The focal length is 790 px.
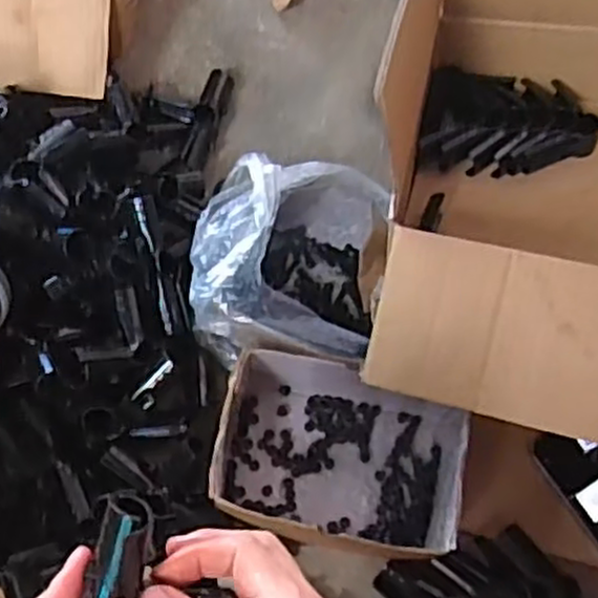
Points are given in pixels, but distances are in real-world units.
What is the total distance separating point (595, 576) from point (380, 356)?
293 millimetres

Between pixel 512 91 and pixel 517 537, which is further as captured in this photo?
pixel 512 91

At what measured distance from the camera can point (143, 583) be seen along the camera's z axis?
37.4cm

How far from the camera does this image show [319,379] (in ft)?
2.609

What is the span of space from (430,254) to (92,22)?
1.458ft

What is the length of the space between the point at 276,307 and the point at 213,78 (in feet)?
1.135

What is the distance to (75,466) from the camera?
699 millimetres

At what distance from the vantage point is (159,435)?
724 millimetres

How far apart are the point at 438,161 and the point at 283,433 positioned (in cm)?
31.7

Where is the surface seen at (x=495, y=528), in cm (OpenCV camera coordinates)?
(18.4, 21.6, 75.1)

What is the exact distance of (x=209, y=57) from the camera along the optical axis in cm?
95.1

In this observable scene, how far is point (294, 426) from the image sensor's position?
767mm

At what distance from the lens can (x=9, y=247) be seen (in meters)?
0.709

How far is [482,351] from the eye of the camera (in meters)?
0.653

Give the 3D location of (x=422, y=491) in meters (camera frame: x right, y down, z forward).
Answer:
(0.115, 0.182, 0.747)

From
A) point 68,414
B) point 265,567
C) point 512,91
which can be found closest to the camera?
point 265,567

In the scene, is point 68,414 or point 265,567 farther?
point 68,414

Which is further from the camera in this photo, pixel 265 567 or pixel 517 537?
pixel 517 537

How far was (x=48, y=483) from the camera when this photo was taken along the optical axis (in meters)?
0.674

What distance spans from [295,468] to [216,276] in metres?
0.202

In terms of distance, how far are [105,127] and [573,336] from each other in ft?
1.718

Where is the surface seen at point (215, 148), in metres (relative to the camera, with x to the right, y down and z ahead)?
(-0.097, -0.172, 0.897)

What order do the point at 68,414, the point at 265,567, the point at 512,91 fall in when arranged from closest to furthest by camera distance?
the point at 265,567 → the point at 68,414 → the point at 512,91
